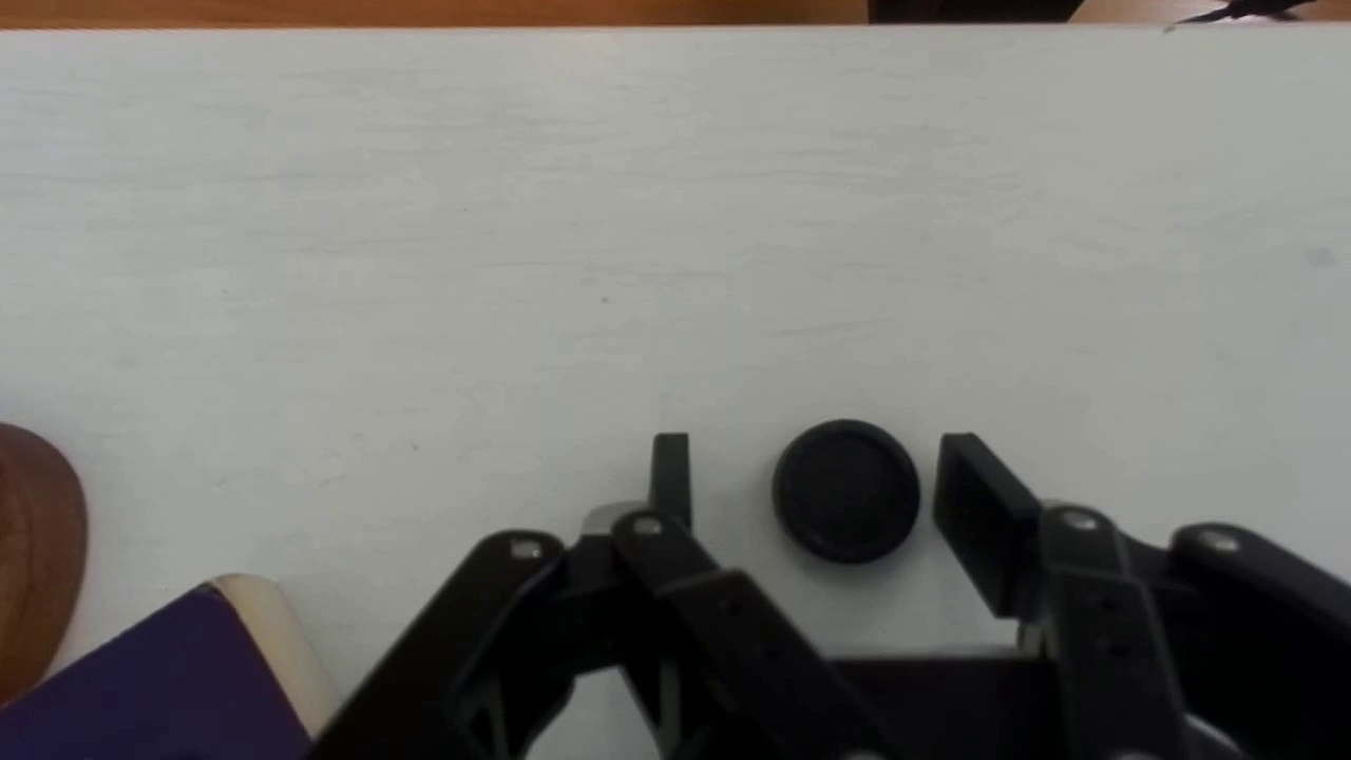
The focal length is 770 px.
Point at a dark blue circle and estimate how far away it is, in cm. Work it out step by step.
Position in the image: (847, 493)
Endpoints: (772, 491), (919, 491)
Span in the image = 919 − 772 = 147 px
True span ≈ 3.2 cm
Depth = focal length × true span ÷ span in the image = 770 × 3.2 ÷ 147 = 16.8 cm
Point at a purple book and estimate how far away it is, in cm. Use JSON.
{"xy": [158, 686], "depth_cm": 13.2}
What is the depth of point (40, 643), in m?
0.152
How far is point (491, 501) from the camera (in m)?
0.169
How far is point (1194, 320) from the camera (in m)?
0.186
